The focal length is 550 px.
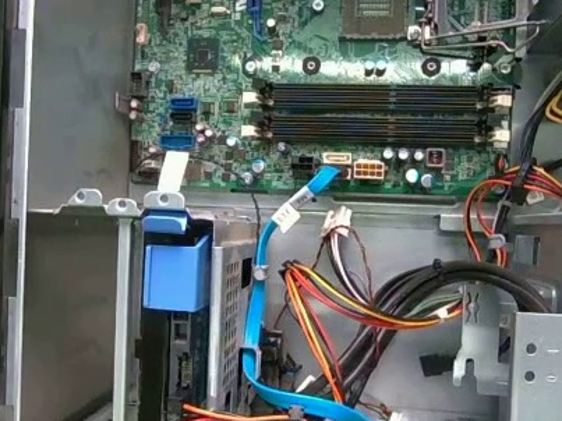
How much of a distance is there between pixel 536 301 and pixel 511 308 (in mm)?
50

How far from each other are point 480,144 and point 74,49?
0.802 ft

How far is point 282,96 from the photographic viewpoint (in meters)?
0.353

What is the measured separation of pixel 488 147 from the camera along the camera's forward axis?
34.1 centimetres

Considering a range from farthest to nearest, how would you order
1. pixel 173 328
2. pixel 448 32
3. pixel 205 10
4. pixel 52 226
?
pixel 205 10, pixel 448 32, pixel 52 226, pixel 173 328

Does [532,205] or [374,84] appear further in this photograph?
[374,84]

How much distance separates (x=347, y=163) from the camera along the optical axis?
13.63 inches

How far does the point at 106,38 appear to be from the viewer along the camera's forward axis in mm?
341

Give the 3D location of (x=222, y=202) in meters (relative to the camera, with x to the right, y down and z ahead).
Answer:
(-0.039, -0.005, 0.367)

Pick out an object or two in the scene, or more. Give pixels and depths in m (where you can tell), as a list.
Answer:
- disk [173,364]: 0.226 m
- thin blue flat cable [254,310]

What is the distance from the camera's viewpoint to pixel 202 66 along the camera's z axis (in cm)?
36.6

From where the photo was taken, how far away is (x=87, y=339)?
1.061 ft

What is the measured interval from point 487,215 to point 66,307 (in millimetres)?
253

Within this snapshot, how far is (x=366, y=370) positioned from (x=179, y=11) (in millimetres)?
257

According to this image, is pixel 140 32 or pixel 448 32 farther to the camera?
pixel 140 32

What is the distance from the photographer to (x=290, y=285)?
31.3 cm

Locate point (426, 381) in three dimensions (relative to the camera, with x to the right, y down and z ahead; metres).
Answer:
(0.095, 0.112, 0.358)

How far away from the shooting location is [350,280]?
1.085ft
